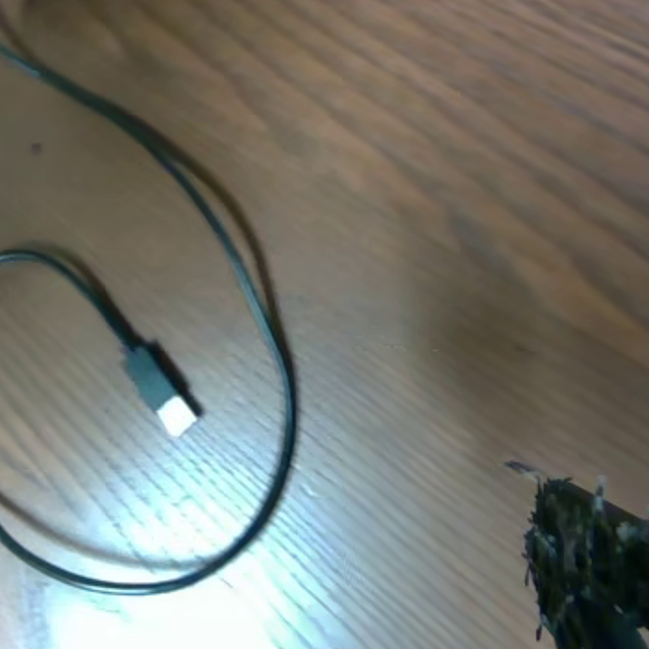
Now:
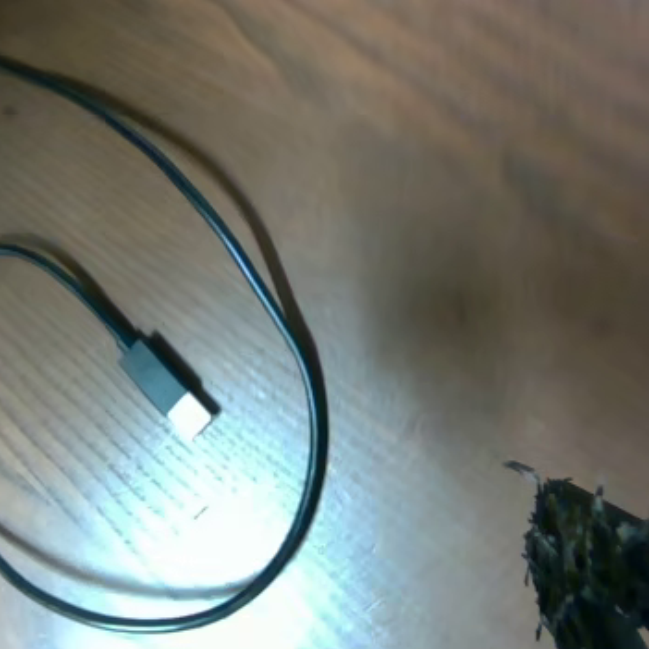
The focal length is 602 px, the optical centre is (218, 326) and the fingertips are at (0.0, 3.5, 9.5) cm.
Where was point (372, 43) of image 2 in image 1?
[348, 115]
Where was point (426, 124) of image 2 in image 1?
[387, 181]
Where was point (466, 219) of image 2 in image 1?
[416, 260]
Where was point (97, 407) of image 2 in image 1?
[96, 406]
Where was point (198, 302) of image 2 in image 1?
[191, 320]
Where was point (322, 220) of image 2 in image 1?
[298, 255]
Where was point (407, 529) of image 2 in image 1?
[358, 517]
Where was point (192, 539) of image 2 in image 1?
[172, 522]
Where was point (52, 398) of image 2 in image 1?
[57, 397]
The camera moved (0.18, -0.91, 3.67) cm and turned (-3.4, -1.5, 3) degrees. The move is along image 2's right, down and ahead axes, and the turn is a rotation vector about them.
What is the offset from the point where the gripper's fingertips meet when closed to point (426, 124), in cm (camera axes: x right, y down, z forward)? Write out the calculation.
Same point in image 1: (387, 181)
Lens distortion: small
With the camera's turn undone = (387, 181) rotated by (3.4, 1.5, -3) degrees = (398, 132)
Disparity in x = 398 − 426 = -28 px
Pixels from centre = 398 − 218 = 180 px
Depth = (focal length × move right − pixels from centre × move ahead) / disparity = (602 × 0.18 − 180 × 3.67) / (-28) = (108.36 − 660.6) / (-28) = -552.24 / (-28) = 19.7 cm
Right of the camera = (x − centre x) × depth / focal length = (426 − 218) × 19.7 / 602 = 6.8 cm
Down from the camera = (y − centre y) × depth / focal length = (124 − 326) × 19.7 / 602 = -6.6 cm
Offset = (right, down, depth) − fingertips = (6.8, -6.6, 19.7) − (0.0, 3.5, 9.5) = (6.8, -10.1, 10.2) cm
If I closed now, would that point be between the fingertips? no
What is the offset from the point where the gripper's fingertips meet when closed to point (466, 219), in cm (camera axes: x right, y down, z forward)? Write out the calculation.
Same point in image 1: (416, 260)
Lens distortion: small
With the camera's turn undone = (416, 260) rotated by (3.4, 1.5, -3) degrees = (431, 212)
Disparity in x = 431 − 466 = -35 px
Pixels from centre = 431 − 218 = 213 px
Depth = (focal length × move right − pixels from centre × move ahead) / disparity = (602 × 0.18 − 213 × 3.67) / (-35) = (108.36 − 781.71) / (-35) = -673.35 / (-35) = 19.2 cm
Right of the camera = (x − centre x) × depth / focal length = (466 − 218) × 19.2 / 602 = 7.9 cm
Down from the camera = (y − centre y) × depth / focal length = (219 − 326) × 19.2 / 602 = -3.4 cm
Offset = (right, down, depth) − fingertips = (7.9, -3.4, 19.2) − (0.0, 3.5, 9.5) = (7.9, -6.9, 9.7) cm
If I closed now, would that point be between the fingertips? no
